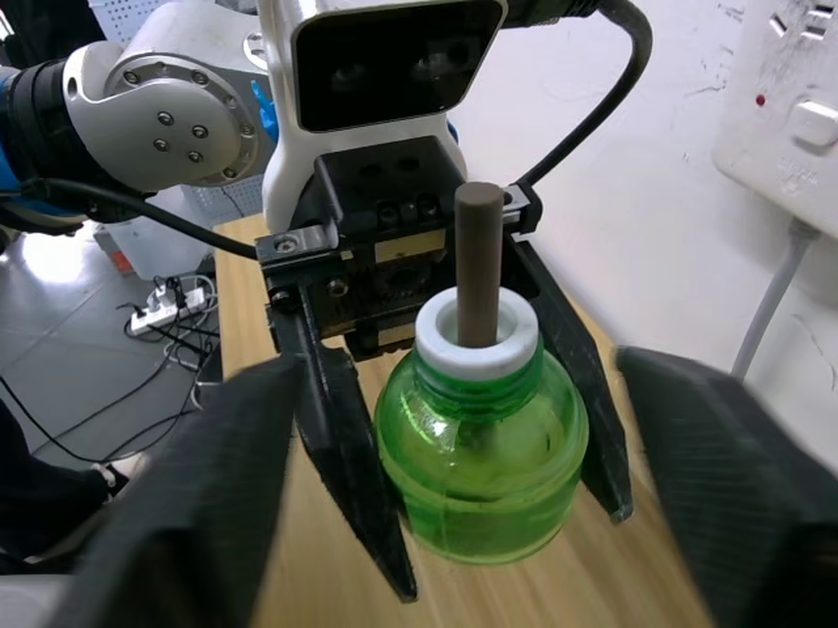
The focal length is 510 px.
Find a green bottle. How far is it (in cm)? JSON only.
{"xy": [481, 428], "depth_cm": 9.1}
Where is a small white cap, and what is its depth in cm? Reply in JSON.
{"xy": [499, 360], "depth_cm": 8.4}
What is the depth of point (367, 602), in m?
0.268
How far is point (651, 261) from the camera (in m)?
0.349
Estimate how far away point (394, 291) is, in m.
0.146
